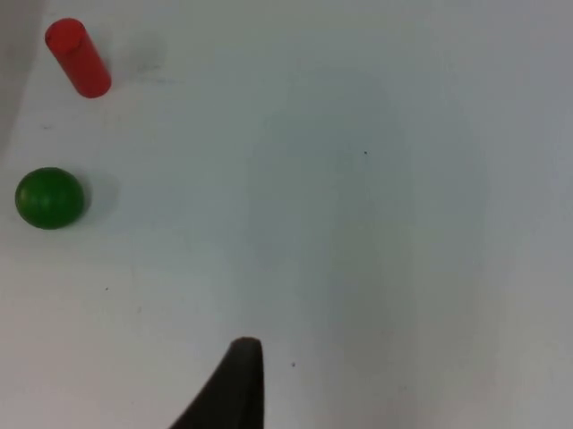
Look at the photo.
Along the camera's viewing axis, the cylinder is 39 cm out.
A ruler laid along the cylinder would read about 6 cm.
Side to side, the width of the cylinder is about 3 cm.
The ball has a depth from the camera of 38 cm.
